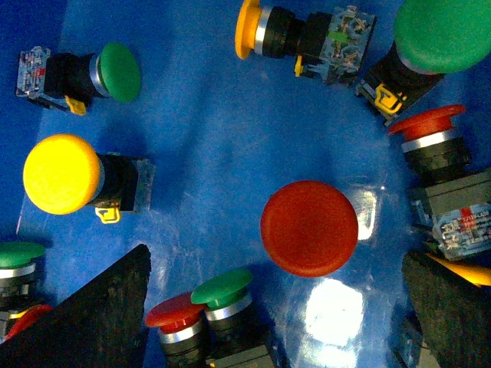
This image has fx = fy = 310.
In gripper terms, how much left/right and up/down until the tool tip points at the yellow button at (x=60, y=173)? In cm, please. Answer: left: 9.5 centimetres; up: 0.4 centimetres
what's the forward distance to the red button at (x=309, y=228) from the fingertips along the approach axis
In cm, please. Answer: 1.8 centimetres
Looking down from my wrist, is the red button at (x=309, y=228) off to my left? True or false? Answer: false
